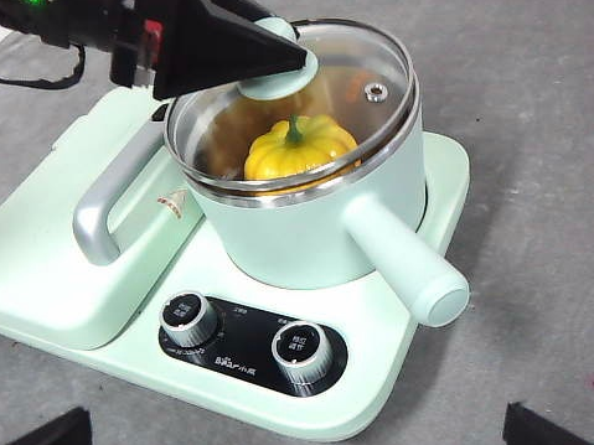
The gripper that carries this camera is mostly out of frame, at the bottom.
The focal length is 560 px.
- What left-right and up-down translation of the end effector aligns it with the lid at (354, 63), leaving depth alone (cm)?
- 3.7 centimeters right; 7.8 centimeters up
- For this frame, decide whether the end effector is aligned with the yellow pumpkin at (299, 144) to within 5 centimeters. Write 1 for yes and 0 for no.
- 1
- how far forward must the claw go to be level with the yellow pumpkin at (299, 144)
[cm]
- 28.4 centimeters
